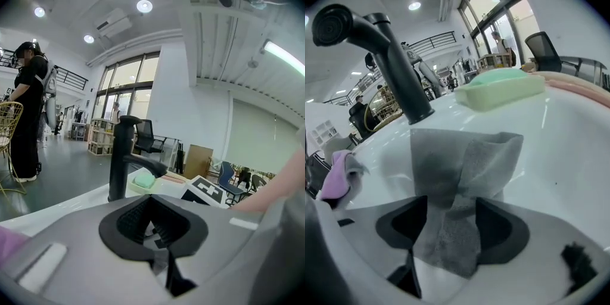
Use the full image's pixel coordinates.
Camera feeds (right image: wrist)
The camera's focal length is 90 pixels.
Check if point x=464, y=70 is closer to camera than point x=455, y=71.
Yes
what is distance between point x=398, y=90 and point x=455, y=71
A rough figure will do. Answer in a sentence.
The vector from point x=398, y=90 to point x=455, y=71 has a length of 6.1 metres.
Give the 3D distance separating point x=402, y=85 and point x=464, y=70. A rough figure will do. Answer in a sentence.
Point x=402, y=85 and point x=464, y=70 are 5.3 metres apart.
